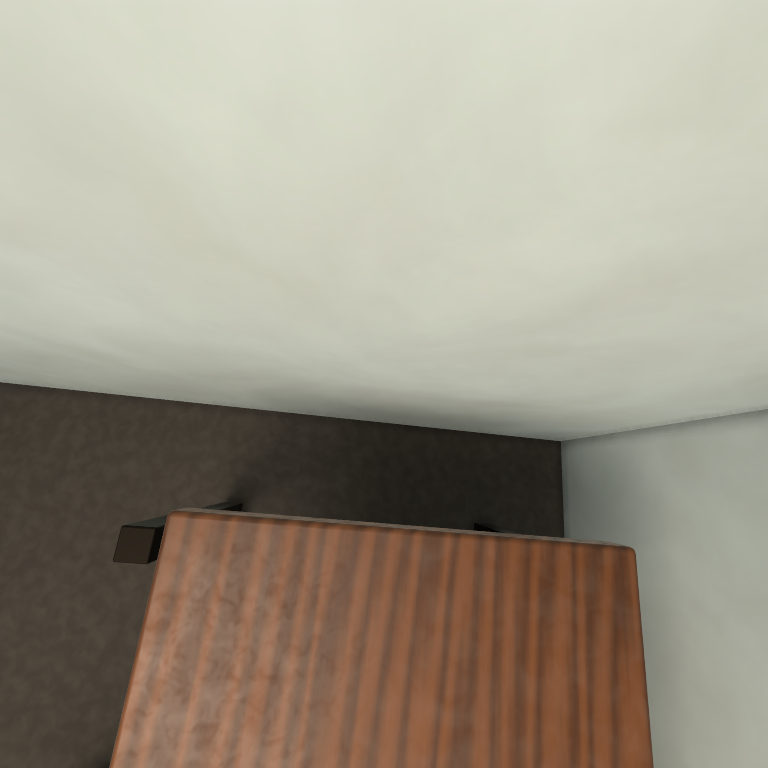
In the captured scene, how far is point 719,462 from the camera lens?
89.5 centimetres

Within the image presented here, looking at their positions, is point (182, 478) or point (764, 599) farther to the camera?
point (182, 478)

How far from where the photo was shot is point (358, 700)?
2.061 feet

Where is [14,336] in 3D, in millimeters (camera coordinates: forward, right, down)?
(779, -806, -104)

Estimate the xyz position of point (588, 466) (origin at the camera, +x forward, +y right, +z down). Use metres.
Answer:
(1.373, 0.786, 0.317)

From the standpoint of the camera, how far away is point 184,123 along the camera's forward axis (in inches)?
9.88

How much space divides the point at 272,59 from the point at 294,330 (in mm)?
417

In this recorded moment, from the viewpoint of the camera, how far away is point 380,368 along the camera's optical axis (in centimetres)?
76.8

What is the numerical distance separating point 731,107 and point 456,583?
0.73 meters

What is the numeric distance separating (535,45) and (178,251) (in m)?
0.38

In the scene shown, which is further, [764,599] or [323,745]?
[764,599]

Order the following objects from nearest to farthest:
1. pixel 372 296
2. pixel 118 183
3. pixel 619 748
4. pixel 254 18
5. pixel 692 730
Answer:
pixel 254 18
pixel 118 183
pixel 372 296
pixel 619 748
pixel 692 730

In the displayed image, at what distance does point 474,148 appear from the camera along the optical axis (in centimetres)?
25.0

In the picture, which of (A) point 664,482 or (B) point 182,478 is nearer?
(A) point 664,482

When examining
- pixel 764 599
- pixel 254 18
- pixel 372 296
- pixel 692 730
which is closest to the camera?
pixel 254 18

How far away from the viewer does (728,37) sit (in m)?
0.18

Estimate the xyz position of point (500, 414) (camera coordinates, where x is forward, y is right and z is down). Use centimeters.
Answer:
(112.7, 36.7, 9.6)

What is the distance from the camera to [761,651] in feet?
2.51

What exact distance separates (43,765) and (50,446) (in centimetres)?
100.2

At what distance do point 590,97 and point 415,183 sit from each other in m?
0.12

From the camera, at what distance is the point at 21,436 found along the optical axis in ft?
4.39

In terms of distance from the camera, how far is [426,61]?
20.1 cm

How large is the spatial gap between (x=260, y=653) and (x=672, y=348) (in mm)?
845
